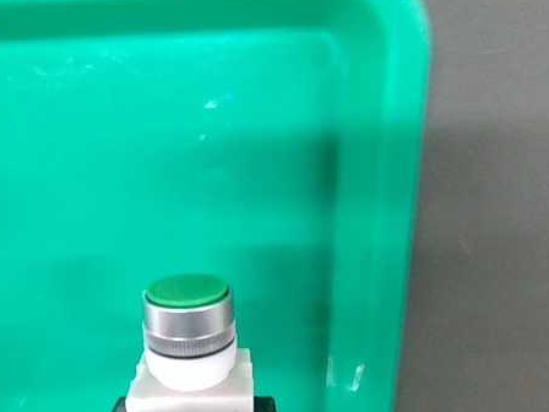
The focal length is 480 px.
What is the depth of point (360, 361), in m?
0.217
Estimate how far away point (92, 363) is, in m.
0.251
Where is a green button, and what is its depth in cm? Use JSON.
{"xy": [186, 291], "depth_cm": 14.9}
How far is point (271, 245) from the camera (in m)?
0.223
